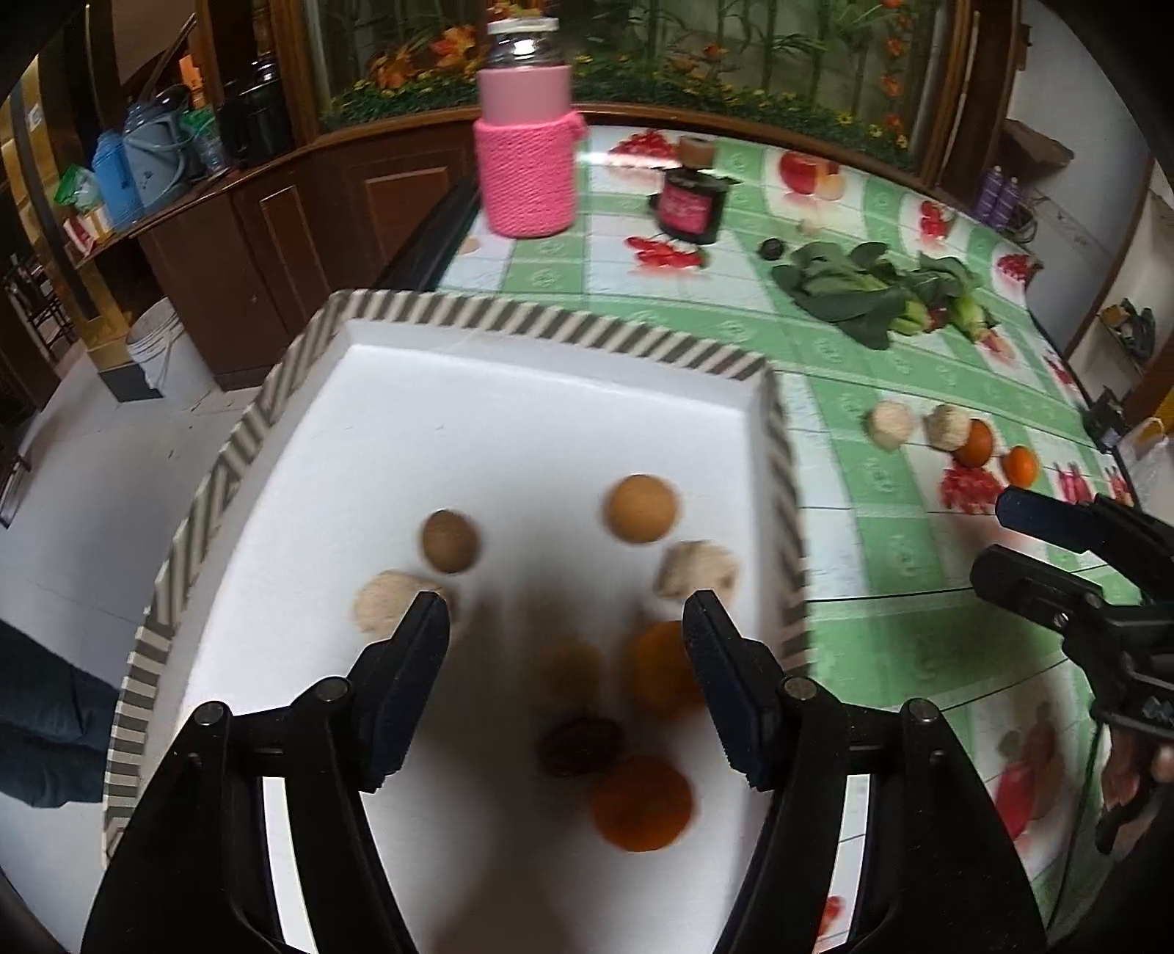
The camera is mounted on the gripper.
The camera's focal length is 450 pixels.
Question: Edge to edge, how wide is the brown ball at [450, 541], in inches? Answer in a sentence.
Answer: The width across the brown ball at [450, 541] works out to 0.9 inches.

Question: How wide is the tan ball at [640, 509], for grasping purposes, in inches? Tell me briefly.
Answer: The tan ball at [640, 509] has a width of 1.1 inches.

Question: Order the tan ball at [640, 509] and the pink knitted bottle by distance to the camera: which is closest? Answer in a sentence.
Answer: Checking the tan ball at [640, 509] against the pink knitted bottle, the one with less depth is the tan ball.

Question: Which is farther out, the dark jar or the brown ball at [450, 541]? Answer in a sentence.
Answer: Of the dark jar and the brown ball at [450, 541], the more remote from the camera is the dark jar.

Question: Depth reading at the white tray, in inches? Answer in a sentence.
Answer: Along the camera's viewing axis, the white tray is 8.2 inches out.

